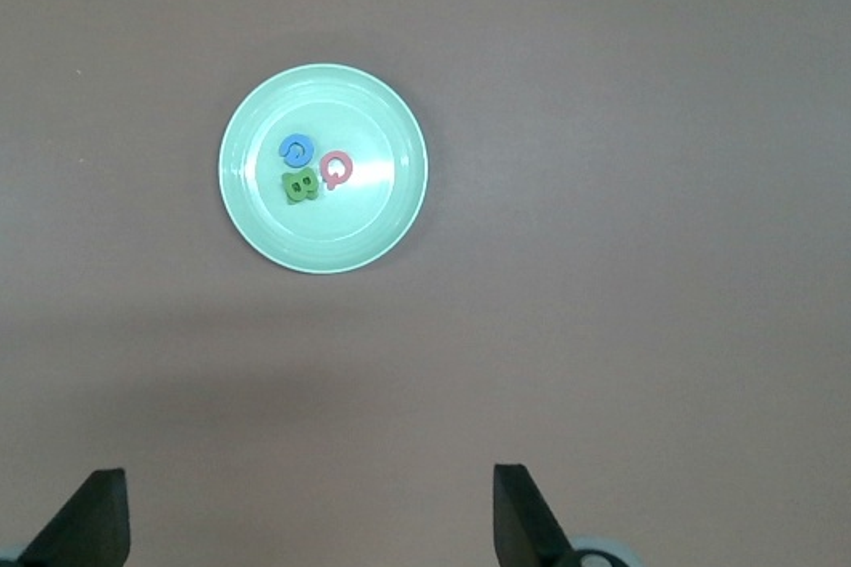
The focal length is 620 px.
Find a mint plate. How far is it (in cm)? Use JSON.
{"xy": [364, 217], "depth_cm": 60.5}
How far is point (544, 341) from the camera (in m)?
0.61
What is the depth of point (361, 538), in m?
0.62
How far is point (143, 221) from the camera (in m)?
0.62
